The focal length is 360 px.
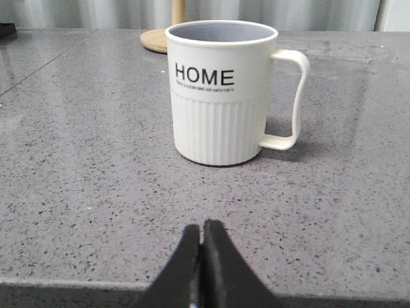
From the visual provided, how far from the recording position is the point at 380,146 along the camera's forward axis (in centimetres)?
30.3

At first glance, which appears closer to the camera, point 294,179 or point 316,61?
point 294,179

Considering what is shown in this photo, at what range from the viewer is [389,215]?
0.730ft

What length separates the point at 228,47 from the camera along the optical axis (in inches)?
8.97

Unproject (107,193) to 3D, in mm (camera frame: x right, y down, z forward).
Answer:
(-66, 26, 247)

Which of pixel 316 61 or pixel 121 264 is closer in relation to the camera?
pixel 121 264

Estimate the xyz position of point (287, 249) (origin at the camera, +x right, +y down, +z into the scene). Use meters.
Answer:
(0.045, 0.052, 0.198)

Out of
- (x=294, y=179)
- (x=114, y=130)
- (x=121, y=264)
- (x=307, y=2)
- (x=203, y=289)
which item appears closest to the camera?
(x=203, y=289)

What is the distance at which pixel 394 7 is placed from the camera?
698mm

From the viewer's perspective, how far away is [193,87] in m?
0.246

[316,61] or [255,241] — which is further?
[316,61]

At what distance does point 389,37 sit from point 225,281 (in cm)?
70.2

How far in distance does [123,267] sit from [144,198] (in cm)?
6.2

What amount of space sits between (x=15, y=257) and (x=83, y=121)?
0.186m

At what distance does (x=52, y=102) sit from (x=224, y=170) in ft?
0.781

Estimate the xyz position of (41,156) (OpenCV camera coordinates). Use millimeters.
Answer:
(-134, 2, 300)

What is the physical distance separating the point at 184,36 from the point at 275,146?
0.111 metres

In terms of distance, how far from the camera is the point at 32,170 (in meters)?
0.280

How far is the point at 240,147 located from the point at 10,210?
162mm

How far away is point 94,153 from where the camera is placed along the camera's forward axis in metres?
0.303

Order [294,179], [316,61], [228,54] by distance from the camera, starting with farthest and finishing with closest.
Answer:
[316,61] > [294,179] > [228,54]

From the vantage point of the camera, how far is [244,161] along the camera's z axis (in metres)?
0.281

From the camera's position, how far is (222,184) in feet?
0.831
